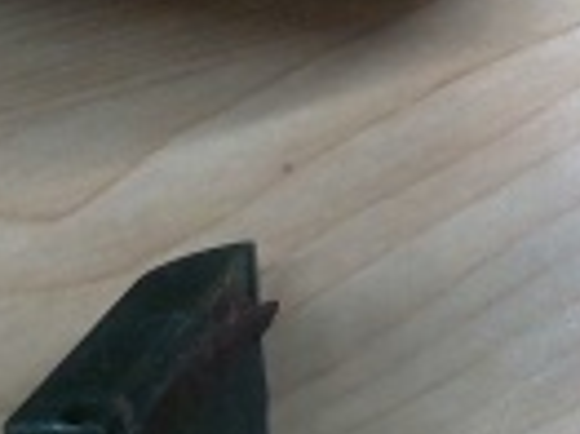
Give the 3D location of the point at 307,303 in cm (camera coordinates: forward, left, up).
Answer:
(11.3, -0.2, -1.0)

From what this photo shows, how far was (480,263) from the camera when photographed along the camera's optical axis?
11.3 centimetres

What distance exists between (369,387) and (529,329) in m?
0.019

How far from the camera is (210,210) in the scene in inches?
4.80

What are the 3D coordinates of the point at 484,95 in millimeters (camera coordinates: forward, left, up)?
(125, -26, 16)

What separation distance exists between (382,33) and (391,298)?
0.131 feet

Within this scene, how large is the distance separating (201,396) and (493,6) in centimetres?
7.8

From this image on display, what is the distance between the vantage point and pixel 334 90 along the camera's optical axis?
0.129 m

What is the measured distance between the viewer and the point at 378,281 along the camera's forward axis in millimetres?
113

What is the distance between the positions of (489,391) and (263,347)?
0.083 ft

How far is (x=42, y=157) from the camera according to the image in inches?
5.11

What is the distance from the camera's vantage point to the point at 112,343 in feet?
0.252

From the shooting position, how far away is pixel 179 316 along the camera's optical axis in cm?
8.0

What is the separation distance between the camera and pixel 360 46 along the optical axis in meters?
0.132

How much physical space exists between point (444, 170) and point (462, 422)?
0.109ft

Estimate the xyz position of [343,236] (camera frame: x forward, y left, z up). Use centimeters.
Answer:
(11.7, -0.7, -0.2)

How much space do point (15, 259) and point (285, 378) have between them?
0.037m

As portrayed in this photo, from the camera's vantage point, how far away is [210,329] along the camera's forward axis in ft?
0.266
